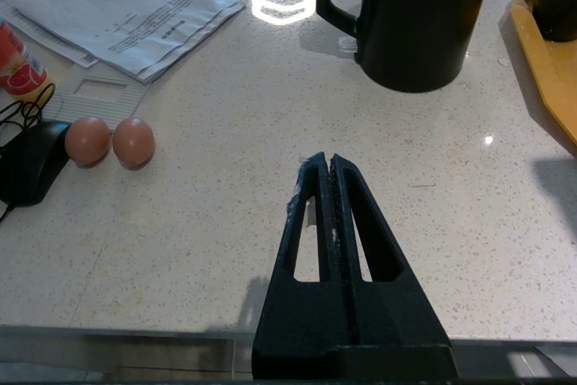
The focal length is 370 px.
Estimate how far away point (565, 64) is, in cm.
46.1
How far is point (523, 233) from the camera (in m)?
0.36
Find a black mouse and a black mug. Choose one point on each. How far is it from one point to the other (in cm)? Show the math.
Black mouse: at (32, 161), depth ≈ 41.1 cm
Black mug: at (411, 28), depth ≈ 39.4 cm
Offset in the image plane ≈ 44.6 cm
Depth offset = 41.1 - 39.4 = 1.7 cm
Distance = √(offset in the image plane² + depth offset²) = √(44.6² + 1.7²) = 44.6 cm
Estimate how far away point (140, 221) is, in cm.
39.0
